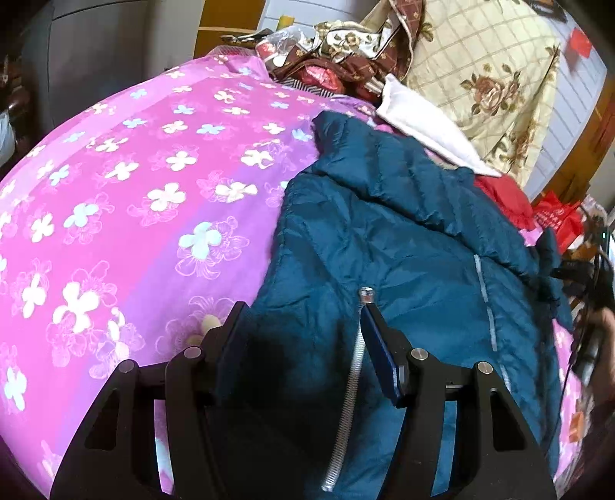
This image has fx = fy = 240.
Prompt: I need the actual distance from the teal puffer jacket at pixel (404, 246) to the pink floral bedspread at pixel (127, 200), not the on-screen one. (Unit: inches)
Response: 10.8

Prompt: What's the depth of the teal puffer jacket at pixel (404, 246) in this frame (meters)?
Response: 0.212

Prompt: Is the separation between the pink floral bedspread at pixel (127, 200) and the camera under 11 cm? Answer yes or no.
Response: No

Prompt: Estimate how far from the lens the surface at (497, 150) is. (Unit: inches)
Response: 27.9

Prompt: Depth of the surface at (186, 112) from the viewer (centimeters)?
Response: 31.1

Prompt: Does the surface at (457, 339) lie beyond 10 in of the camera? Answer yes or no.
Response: No

